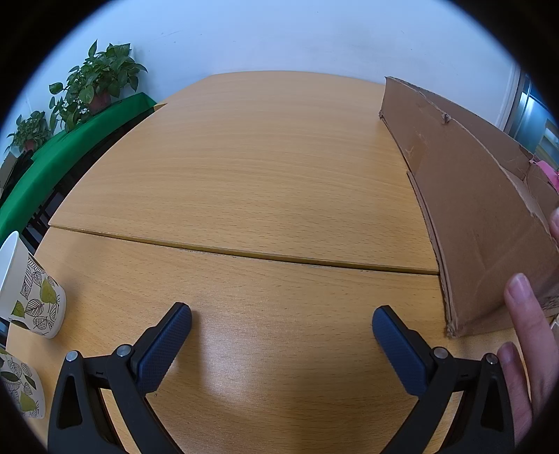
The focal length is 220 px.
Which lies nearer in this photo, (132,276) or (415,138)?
(132,276)

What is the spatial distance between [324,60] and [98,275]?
87.0 centimetres

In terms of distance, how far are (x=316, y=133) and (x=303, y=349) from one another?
9.53 inches

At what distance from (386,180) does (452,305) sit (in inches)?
5.27

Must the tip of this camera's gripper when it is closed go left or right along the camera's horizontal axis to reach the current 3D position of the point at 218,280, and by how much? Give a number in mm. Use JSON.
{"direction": "left", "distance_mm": 38}

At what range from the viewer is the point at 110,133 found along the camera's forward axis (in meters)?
0.581

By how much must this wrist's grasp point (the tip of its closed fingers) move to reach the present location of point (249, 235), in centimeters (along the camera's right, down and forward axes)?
(-2.2, -3.9, 1.7)

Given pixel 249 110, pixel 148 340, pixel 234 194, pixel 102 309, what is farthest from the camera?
pixel 249 110

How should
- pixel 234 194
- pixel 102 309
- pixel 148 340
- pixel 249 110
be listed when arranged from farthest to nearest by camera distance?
pixel 249 110 > pixel 234 194 > pixel 102 309 > pixel 148 340

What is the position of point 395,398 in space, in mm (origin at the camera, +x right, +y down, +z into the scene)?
(63, 86, 82)

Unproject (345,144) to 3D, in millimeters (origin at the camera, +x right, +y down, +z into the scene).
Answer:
(77, -117, 231)

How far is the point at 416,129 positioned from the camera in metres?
0.166

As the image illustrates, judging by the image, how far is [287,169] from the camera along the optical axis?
0.639ft

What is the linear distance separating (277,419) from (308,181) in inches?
7.00

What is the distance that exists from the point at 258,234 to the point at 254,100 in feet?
1.061

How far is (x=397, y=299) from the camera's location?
0.118m

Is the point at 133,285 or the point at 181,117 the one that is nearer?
the point at 133,285

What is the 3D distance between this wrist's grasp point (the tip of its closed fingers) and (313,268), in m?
0.027

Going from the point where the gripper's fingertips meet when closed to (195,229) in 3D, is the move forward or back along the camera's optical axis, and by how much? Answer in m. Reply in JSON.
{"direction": "forward", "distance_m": 0.021}

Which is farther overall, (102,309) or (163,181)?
(163,181)

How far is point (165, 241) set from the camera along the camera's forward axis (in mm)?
145

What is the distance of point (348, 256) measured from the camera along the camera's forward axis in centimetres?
13.8

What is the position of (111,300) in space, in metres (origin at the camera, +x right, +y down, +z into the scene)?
(-0.121, 0.042, 0.114)

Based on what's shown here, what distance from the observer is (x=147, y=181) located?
0.630ft

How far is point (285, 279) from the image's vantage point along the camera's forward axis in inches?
5.07

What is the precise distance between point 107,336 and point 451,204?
0.257 m

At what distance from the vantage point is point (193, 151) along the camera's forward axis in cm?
22.3
